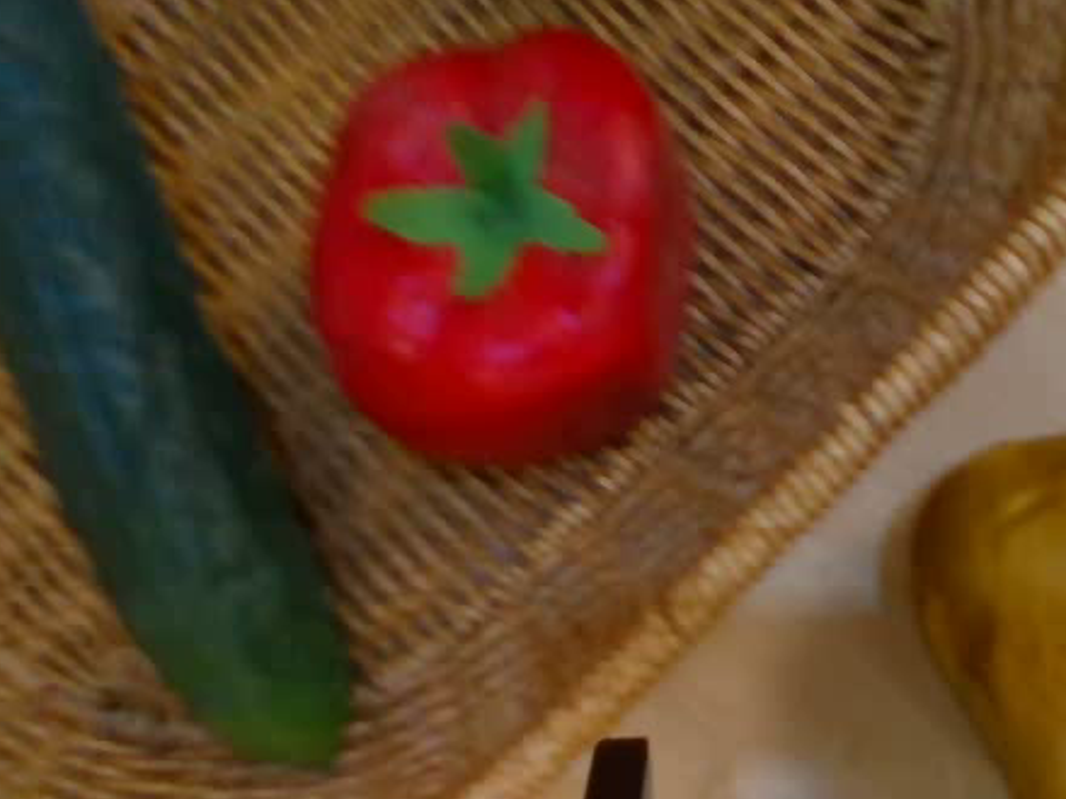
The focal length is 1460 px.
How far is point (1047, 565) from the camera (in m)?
0.25
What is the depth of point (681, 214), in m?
0.28
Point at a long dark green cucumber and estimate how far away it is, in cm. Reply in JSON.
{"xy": [173, 492], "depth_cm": 27.6}
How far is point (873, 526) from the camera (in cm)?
31.2
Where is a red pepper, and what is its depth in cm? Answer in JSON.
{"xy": [507, 231], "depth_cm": 25.7}
